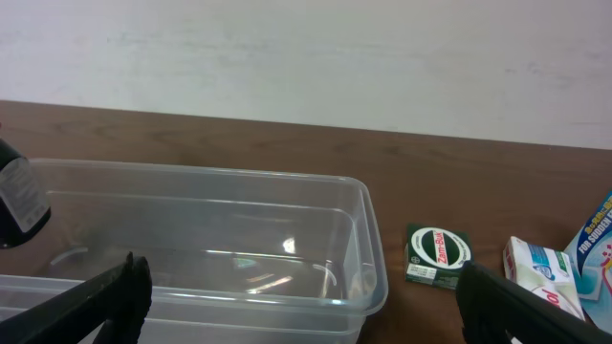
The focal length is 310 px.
Along the approach axis only, how far from the fingertips to the container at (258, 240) in metres? about 0.180 m
How long is a straight line from the fingertips to the green Zam-Buk box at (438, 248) in metres? about 0.249 m
Which way must you shift to be aligned with the container: left or right? left
